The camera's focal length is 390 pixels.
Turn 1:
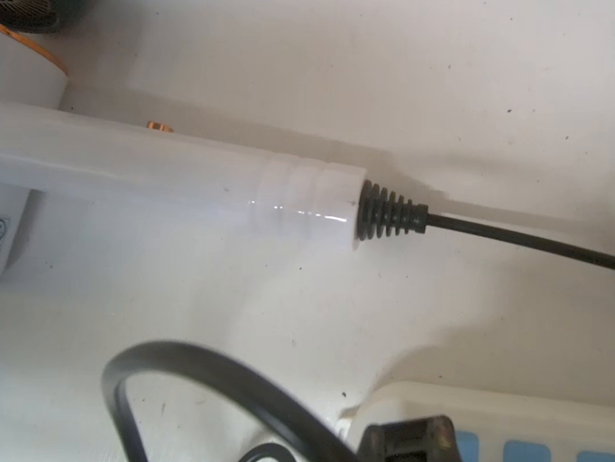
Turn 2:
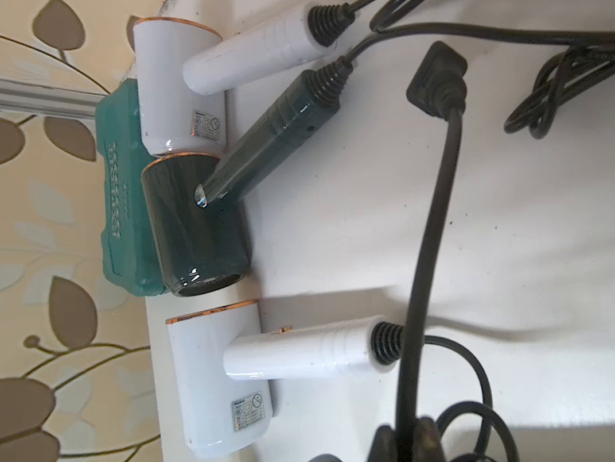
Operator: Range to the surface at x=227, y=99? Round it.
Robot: Approximately 16in
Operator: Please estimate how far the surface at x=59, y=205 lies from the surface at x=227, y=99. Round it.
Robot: Approximately 17in
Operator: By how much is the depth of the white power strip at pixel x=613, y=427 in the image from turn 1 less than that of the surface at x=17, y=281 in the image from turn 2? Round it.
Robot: 22in
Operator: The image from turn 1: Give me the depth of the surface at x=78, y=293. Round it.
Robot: Approximately 9in
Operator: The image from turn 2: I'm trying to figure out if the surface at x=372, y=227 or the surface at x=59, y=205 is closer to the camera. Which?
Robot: The surface at x=372, y=227
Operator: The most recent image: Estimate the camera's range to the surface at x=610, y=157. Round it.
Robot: Approximately 5in
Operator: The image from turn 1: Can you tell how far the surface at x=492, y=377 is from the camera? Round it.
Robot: Approximately 6in
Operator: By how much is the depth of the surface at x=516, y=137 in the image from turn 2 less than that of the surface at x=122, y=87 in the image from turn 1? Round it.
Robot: 3in
